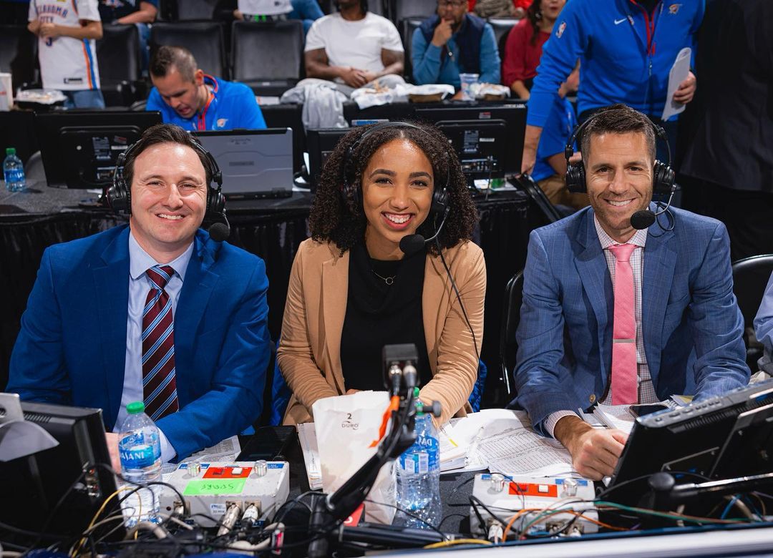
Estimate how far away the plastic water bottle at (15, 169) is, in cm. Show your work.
Opposite edges: (10, 147), (16, 191)
Actual size ~ 23.3 cm
Size in pixels = sqrt((16 - 10)**2 + (191 - 147)**2) = 44 px
Focal length ~ 720 px
Distance from the camera = focal length * actual size / size in pixels = 720 * 23.3 / 44 = 381.3 cm
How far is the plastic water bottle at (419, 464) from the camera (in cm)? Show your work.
Opposite edges: (419, 400), (418, 528)
Actual size ~ 26.0 cm
Size in pixels = sqrt((419 - 418)**2 + (528 - 400)**2) = 128 px
Distance from the camera = focal length * actual size / size in pixels = 720 * 26.0 / 128 = 146.2 cm
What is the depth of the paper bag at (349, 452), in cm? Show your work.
Opposite edges: (358, 391), (370, 522)
Actual size ~ 24.8 cm
Size in pixels = sqrt((370 - 358)**2 + (522 - 391)**2) = 132 px
Distance from the camera = focal length * actual size / size in pixels = 720 * 24.8 / 132 = 135.3 cm
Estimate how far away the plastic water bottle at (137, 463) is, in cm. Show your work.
Opposite edges: (139, 401), (141, 522)
Actual size ~ 25.2 cm
Size in pixels = sqrt((141 - 139)**2 + (522 - 401)**2) = 121 px
Distance from the camera = focal length * actual size / size in pixels = 720 * 25.2 / 121 = 150.0 cm
